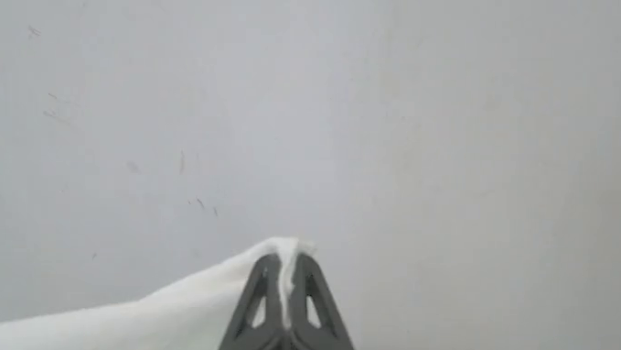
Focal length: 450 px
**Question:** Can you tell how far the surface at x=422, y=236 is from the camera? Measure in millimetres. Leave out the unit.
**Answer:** 533

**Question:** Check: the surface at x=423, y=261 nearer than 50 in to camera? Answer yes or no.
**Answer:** Yes.

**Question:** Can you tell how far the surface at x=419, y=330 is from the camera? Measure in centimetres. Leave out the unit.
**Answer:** 57.1

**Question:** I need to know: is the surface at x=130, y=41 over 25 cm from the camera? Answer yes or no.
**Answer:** Yes.

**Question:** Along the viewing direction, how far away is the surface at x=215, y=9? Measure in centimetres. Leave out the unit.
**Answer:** 48.1

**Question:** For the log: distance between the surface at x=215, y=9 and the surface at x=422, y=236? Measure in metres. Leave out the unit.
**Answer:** 0.334

